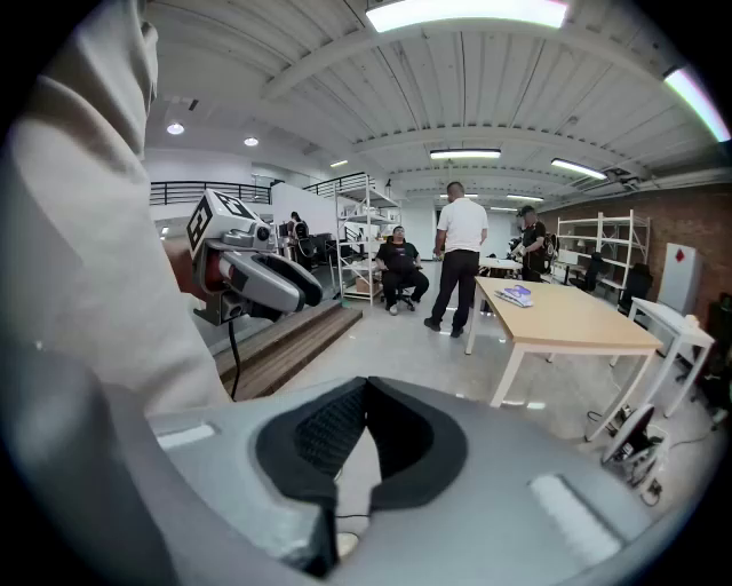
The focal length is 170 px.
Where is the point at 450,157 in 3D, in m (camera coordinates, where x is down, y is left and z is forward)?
(-2.406, -1.486, 2.431)

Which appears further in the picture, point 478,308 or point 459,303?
point 459,303

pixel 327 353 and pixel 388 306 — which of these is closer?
pixel 327 353

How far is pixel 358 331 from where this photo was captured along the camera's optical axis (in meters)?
2.145

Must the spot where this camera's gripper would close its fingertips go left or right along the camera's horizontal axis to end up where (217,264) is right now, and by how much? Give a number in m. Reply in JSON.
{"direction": "left", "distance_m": 0.157}

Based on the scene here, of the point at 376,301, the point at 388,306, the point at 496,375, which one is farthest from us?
the point at 376,301

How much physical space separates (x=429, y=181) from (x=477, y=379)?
5.591 metres

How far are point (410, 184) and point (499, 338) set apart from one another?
535.5cm

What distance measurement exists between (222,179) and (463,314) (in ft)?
29.257

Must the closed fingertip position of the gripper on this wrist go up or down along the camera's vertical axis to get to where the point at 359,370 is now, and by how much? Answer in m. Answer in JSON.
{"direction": "down", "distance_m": 0.663}

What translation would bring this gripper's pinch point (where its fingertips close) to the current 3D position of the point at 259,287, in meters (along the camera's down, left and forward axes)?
(-0.057, 0.097, 0.043)

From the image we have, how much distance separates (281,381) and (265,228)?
4.841ft

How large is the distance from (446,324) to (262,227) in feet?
7.815

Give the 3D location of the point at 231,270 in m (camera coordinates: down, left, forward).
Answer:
(-0.022, 0.139, 0.150)

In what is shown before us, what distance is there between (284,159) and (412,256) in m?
8.898

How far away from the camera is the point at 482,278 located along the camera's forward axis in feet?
4.324

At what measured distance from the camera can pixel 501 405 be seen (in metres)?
0.935

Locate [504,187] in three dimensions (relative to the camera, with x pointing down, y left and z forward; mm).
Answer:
(-3473, -4574, 4252)

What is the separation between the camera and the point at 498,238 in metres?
5.397

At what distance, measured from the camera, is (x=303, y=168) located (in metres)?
8.156

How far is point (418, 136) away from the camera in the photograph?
2216 mm

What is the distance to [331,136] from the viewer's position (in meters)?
2.219

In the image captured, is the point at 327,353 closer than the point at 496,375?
No

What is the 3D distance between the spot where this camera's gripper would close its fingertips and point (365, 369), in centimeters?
154.2

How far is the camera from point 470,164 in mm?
3280

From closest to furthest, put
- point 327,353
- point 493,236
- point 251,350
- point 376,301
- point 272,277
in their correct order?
1. point 272,277
2. point 251,350
3. point 327,353
4. point 376,301
5. point 493,236

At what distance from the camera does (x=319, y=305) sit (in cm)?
247.6
